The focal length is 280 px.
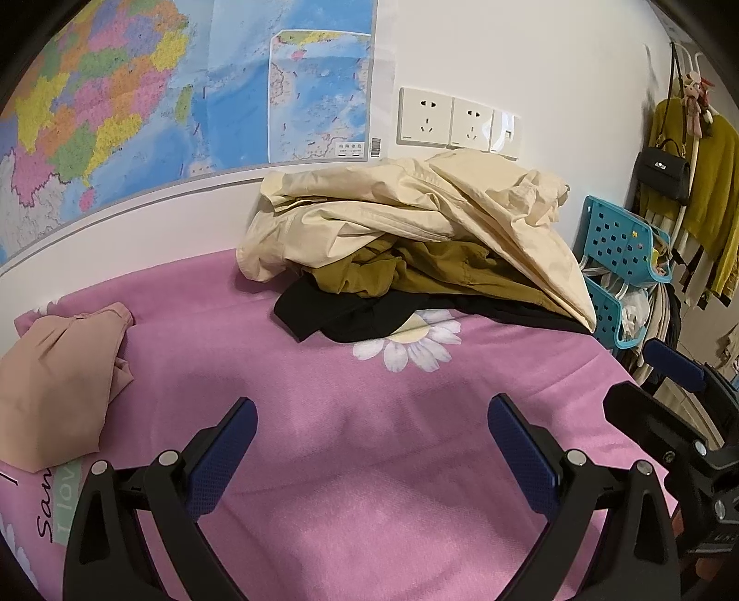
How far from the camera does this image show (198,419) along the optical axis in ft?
0.699

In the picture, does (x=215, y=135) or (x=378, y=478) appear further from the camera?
(x=215, y=135)

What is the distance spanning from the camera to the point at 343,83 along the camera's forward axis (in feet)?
0.878

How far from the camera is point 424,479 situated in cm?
19.0

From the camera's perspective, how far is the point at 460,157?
0.357 metres

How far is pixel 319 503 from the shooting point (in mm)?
172

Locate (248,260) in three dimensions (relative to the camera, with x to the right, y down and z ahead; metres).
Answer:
(-0.137, -0.065, 0.294)

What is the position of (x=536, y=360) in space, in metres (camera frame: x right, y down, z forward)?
(0.196, 0.051, 0.288)

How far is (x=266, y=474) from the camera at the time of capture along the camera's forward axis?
18.5 cm

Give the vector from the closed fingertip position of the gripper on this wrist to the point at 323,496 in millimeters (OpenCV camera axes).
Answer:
(-34, 97, 46)

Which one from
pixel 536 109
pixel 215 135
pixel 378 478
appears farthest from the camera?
pixel 536 109

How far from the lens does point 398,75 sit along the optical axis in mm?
276

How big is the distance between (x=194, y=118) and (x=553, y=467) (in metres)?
0.430

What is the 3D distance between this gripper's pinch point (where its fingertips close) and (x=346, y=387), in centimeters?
13.0

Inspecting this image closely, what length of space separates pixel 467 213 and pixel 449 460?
248mm

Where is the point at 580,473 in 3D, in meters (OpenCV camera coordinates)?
(0.059, 0.043, 0.053)

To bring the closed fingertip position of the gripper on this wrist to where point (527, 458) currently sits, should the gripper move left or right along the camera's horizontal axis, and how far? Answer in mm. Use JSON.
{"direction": "right", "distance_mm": 52}

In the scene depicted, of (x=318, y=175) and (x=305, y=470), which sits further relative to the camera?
(x=318, y=175)

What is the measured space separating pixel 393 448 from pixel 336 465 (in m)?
0.048

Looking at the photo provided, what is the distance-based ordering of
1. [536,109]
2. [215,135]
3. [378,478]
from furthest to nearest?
[536,109]
[215,135]
[378,478]

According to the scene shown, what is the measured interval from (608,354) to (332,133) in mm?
492

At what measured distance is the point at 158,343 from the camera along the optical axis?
0.270 m

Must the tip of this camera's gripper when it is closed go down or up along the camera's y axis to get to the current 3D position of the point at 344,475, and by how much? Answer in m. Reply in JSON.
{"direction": "down", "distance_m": 0.085}

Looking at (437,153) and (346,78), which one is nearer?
(346,78)

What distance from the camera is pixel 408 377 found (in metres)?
0.268

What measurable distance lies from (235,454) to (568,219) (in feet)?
2.662

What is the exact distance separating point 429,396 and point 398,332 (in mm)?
88
